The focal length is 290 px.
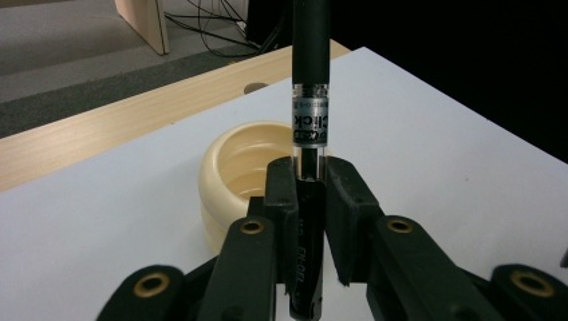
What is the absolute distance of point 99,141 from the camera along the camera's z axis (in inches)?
13.34

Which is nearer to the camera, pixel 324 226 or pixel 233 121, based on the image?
pixel 324 226

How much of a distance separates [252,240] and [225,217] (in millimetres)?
118

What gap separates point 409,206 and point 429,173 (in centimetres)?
6.7

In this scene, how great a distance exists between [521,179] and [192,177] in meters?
0.410

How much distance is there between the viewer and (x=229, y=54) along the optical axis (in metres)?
1.749

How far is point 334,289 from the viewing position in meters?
0.248

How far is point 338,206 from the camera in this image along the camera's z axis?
0.083 meters

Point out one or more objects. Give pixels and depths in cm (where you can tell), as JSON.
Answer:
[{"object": "clear band", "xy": [310, 90]}, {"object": "cream ribbed holder", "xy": [231, 166], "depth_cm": 22.7}]

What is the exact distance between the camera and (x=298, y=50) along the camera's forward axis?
0.094 meters

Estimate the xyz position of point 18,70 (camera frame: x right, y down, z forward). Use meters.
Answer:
(-1.268, -0.434, 1.378)

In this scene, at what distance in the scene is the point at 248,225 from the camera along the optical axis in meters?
0.071

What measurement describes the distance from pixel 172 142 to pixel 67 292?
0.169m

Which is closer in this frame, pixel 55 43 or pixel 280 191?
pixel 280 191

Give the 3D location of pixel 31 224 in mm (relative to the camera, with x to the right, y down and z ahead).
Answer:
(-214, 54, 245)

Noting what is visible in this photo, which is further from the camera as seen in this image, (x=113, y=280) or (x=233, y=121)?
(x=233, y=121)

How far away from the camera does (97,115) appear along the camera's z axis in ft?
1.200

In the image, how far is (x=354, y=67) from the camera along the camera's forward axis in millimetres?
500
